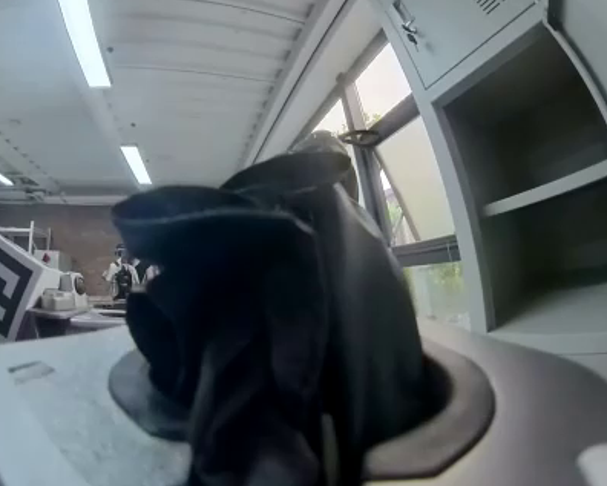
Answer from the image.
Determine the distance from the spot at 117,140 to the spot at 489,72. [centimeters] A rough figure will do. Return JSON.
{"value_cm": 346}
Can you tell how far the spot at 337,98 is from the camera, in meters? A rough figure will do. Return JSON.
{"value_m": 1.87}
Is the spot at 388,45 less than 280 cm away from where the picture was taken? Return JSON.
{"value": true}
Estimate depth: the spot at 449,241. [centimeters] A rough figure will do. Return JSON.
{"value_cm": 106}
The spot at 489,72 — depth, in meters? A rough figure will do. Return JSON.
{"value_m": 0.26}
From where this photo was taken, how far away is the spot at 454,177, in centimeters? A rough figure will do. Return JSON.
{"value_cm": 35}
